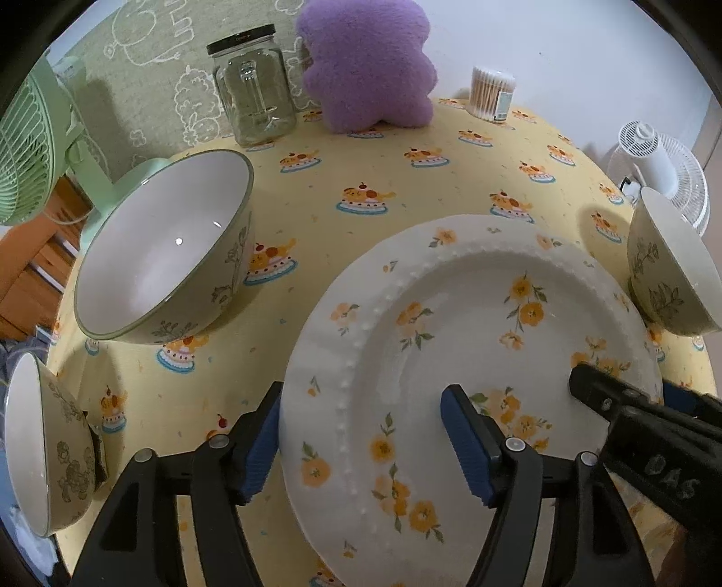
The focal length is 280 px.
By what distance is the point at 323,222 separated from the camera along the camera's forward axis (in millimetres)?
183

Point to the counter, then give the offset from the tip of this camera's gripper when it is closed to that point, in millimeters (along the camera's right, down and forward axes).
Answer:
(406, 190), offset (33, -130, 64)

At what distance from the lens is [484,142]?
231 mm

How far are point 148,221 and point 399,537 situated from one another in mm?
219

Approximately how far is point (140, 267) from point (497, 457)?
0.21 metres

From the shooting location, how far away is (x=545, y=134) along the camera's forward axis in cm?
25.3

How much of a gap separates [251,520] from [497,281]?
6.98 inches

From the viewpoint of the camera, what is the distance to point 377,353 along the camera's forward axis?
0.12 m

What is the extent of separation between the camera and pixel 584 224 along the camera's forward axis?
0.580 ft

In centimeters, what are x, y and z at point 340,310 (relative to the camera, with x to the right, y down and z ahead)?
(-1.0, -0.2, 11.6)

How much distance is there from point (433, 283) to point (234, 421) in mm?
123

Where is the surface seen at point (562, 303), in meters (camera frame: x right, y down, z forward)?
(0.111, -0.007, 0.127)

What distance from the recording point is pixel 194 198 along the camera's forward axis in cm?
13.9

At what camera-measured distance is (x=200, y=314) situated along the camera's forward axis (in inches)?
4.30

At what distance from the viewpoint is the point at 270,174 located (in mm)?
216

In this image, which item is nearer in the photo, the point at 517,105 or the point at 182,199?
the point at 182,199

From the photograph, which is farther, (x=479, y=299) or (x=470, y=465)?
(x=479, y=299)

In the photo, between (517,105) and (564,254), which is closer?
(564,254)
